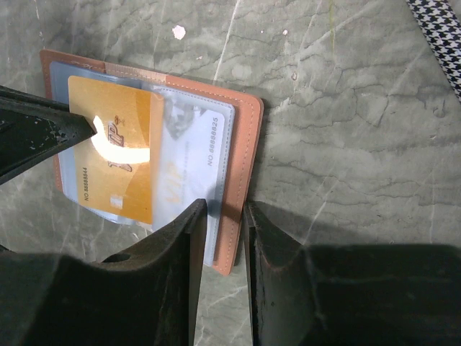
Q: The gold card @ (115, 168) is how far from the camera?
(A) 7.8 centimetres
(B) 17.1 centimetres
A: B
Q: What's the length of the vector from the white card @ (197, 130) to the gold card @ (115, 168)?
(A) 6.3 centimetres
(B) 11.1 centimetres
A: A
